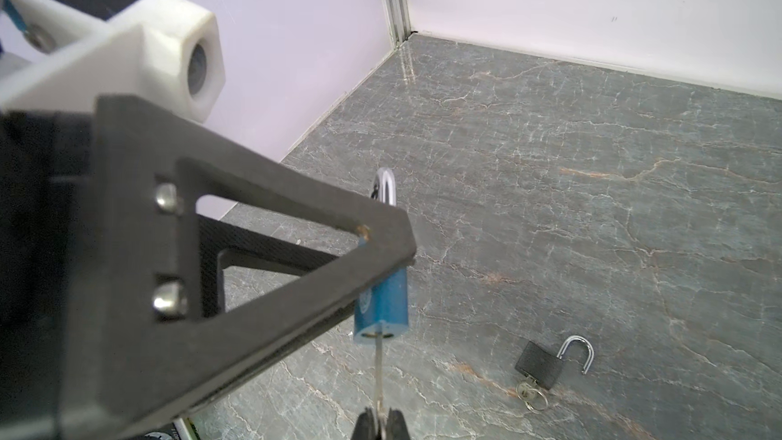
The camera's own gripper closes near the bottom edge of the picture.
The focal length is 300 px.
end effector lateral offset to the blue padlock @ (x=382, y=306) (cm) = right by 0.3
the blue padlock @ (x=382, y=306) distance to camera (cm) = 9.4
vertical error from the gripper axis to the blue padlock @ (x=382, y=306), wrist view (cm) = up by 3.2
